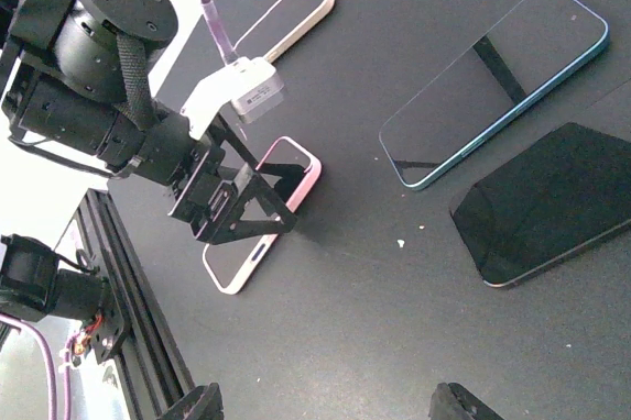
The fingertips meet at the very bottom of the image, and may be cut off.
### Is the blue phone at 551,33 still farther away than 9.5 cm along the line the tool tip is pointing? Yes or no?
yes

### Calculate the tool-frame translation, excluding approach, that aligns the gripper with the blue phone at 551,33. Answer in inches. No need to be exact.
right: 5, up: 3

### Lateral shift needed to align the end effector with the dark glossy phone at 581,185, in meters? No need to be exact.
right: 0.14

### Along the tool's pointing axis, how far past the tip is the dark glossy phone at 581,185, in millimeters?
153

